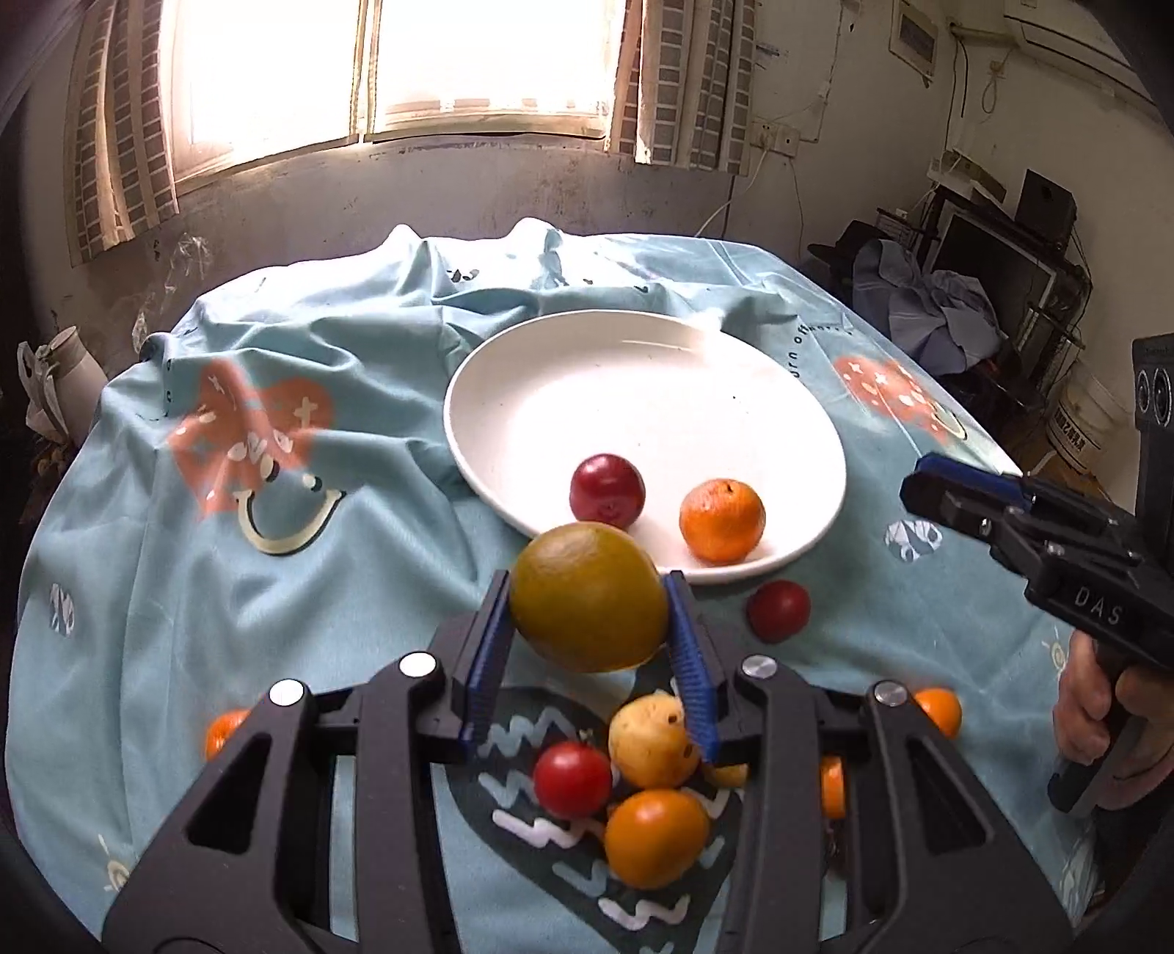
How far does the camera sit from the white plate?
330 millimetres.
Please work out how wide the yellow fruit at pixel (588,601) is.
37 millimetres.
Which one is closer up, the yellow fruit at pixel (588,601) or the blue cloth at pixel (283,422)?
The yellow fruit.
I'd like the distance from the camera to the orange at pixel (723,514).
207 millimetres.
